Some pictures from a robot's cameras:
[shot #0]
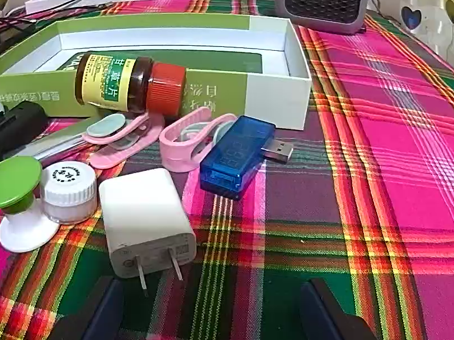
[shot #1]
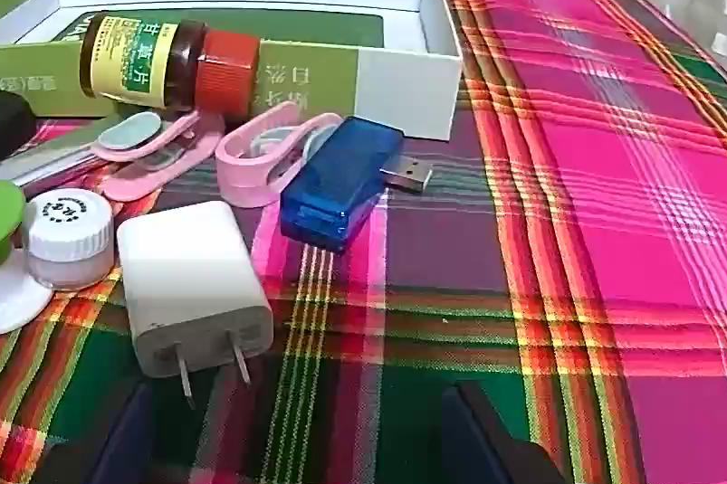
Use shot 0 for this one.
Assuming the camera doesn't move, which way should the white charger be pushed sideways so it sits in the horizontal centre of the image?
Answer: right
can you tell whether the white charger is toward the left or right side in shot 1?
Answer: left
